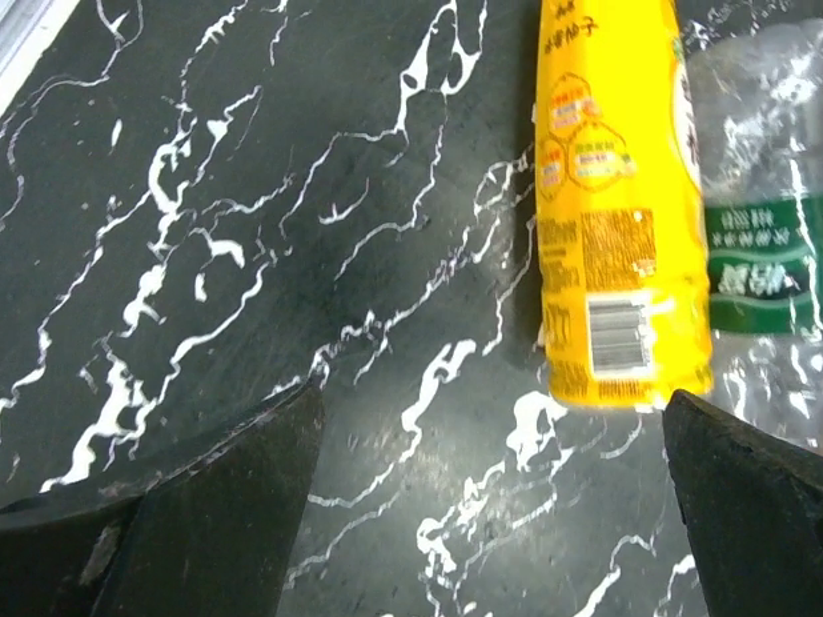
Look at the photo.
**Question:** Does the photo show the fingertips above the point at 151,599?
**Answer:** yes

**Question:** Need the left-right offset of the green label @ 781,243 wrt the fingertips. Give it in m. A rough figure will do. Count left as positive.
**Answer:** -0.11

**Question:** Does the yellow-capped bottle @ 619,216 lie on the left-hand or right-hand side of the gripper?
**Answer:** right

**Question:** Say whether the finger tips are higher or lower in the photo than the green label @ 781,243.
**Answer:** lower

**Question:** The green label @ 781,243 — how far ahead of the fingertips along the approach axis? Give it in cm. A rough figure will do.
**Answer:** 9

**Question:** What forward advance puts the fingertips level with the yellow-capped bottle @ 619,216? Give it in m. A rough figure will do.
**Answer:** 0.08

